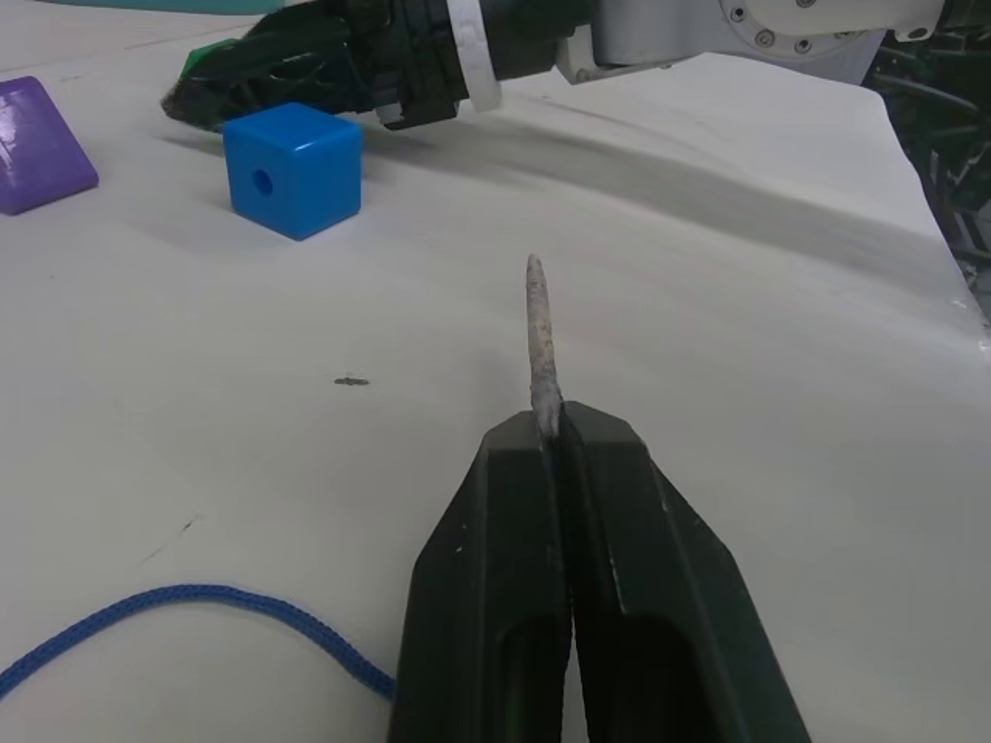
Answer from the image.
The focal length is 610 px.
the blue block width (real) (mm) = 39
